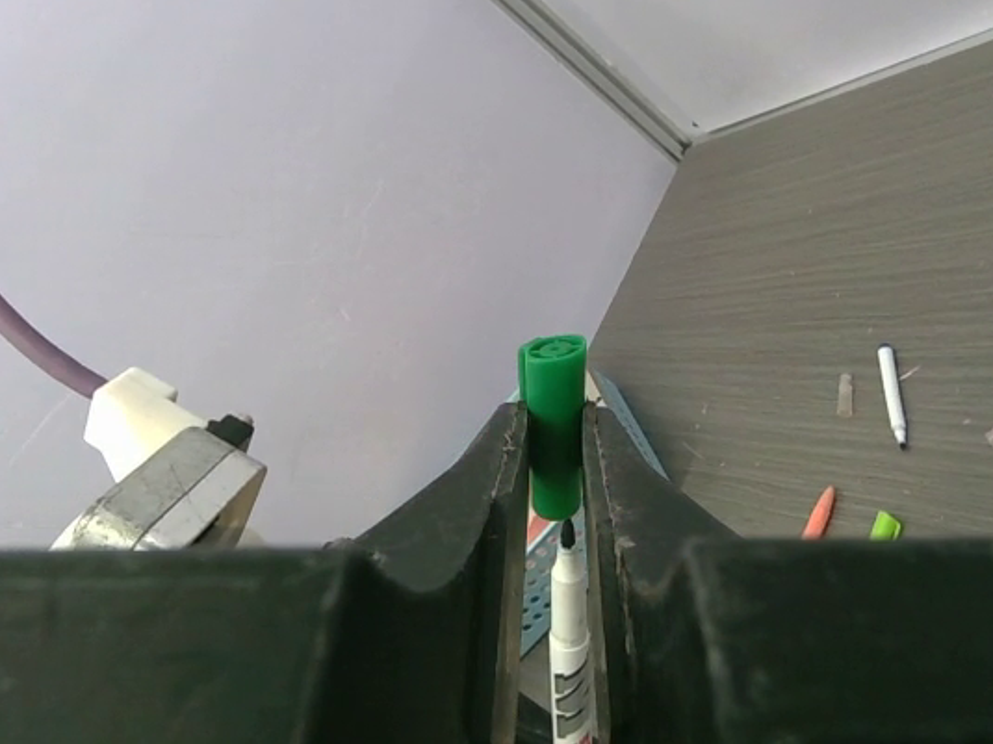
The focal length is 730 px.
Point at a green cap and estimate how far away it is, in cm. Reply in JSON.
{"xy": [554, 362], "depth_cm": 13.3}
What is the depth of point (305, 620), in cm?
3.4
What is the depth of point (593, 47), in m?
0.920
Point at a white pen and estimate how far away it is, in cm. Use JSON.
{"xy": [888, 359], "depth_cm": 51.2}
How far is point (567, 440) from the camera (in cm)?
14.0
